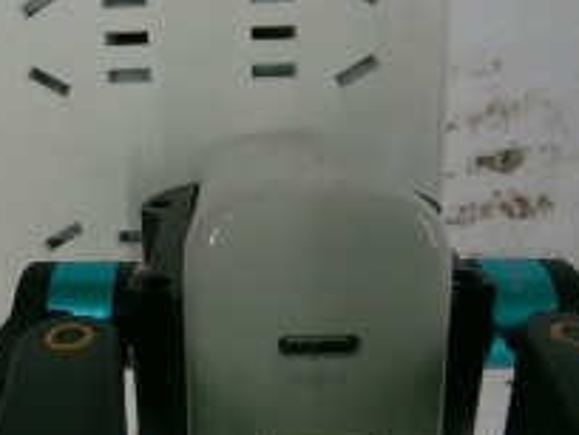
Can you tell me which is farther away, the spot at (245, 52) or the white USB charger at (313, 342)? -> The spot at (245, 52).
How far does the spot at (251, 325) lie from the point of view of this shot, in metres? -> 0.073 m.
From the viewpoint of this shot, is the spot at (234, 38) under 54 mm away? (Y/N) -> N.
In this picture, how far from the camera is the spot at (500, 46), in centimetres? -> 13.7 cm.
